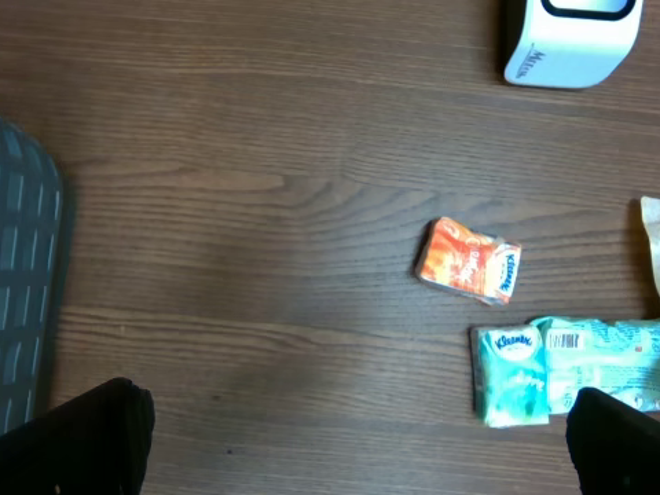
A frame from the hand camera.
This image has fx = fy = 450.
**Question:** Compute the depth of the small orange box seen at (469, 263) in camera coordinates.
**Answer:** Approximately 34.7 centimetres

**Question:** Before grasping the white scanner, what lateral and vertical alignment move is needed?
**Answer:** 16.5 centimetres to the right and 6.3 centimetres up

**Question:** Would the hand remain short of the white scanner following a 13 centimetres forward move along its axis?
**Answer:** Yes

**Question:** Would you say the teal packet seen at (506, 348) is less than 50 centimetres from the gripper's fingertips?
**Answer:** Yes

**Question:** Should the TCP slide left or right to align with the small orange box?
**Answer:** Right

